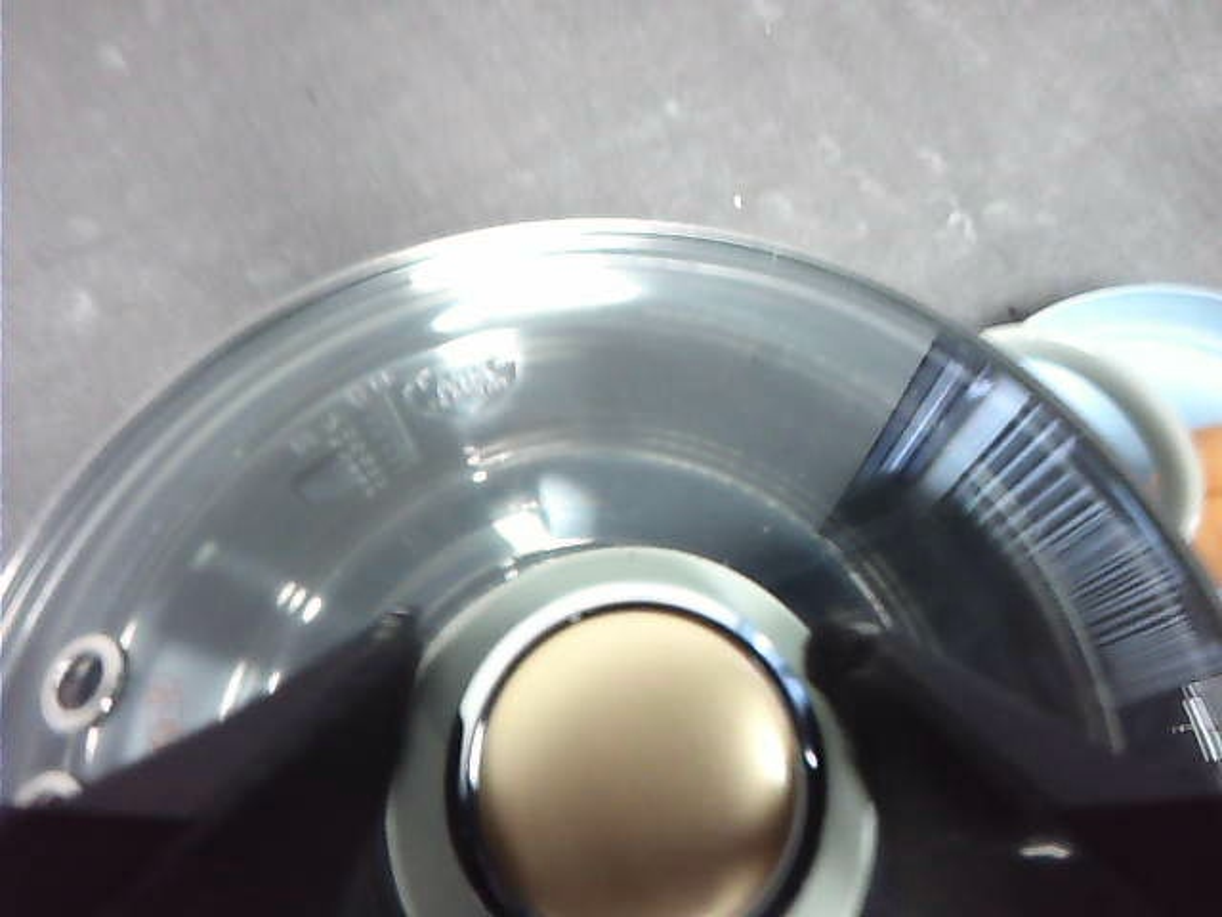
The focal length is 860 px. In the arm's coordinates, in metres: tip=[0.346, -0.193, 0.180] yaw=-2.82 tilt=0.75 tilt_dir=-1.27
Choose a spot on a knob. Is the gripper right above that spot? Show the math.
Knob: at (634, 767)
Where the gripper would land: (625, 634)
Gap right in the image ≈ 0.001 m
Gap up in the image ≈ -0.019 m
Image right, in the arm's axes = (cos(yaw), sin(yaw)) = (cos(-2.82), sin(-2.82)) = (-0.949, -0.316)
Image up, in the arm's axes = (-sin(yaw), cos(yaw)) = (0.316, -0.949)
Move = gap right * image right + gap up * image up = 0.001 * (-0.949, -0.316) + (-0.019) * (0.316, -0.949) = (-0.007, 0.018) m
Target = tip + move = (0.346, -0.193) + (-0.007, 0.018) = (0.339, -0.175) m
Distance to move = sqrt((-0.007)^2 + 0.018^2) = 0.019 m
Lined up (within 0.02 m)? 0.019 < 0.02, so yes
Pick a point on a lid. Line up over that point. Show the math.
Lid: at (575, 440)
Where the gripper would land: (625, 634)
Gap right in the image ≈ -0.012 m
Gap up in the image ≈ 0.066 m
Image right, in the arm's axes = (cos(yaw), sin(yaw)) = (cos(-2.82), sin(-2.82)) = (-0.949, -0.316)
Image up, in the arm's axes = (-sin(yaw), cos(yaw)) = (0.316, -0.949)
Move = gap right * image right + gap up * image up = -0.012 * (-0.949, -0.316) + 0.066 * (0.316, -0.949) = (0.032, -0.059) m
Target = tip + move = (0.346, -0.193) + (0.032, -0.059) = (0.378, -0.252) m
Distance to move = sqrt(0.032^2 + (-0.059)^2) = 0.067 m
Lined up to begin with (within 0.02 m)? 0.067 >= 0.02, so no
